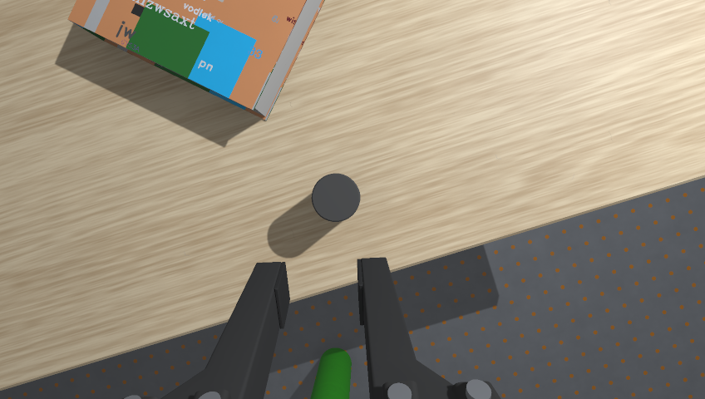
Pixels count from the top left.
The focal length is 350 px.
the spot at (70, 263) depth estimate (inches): 9.4
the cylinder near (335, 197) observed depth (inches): 7.7
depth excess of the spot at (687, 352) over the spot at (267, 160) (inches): 28.9
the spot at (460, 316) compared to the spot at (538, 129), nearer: spot at (538, 129)
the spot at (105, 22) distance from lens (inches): 8.2
